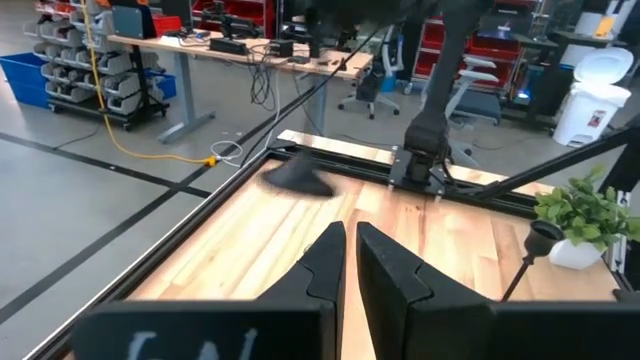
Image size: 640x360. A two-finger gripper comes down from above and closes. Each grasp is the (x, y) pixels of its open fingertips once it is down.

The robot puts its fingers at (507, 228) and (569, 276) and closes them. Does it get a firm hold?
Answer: Yes

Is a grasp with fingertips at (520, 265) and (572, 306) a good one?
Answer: No

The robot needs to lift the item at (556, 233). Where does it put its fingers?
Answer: [[510, 237], [564, 264]]

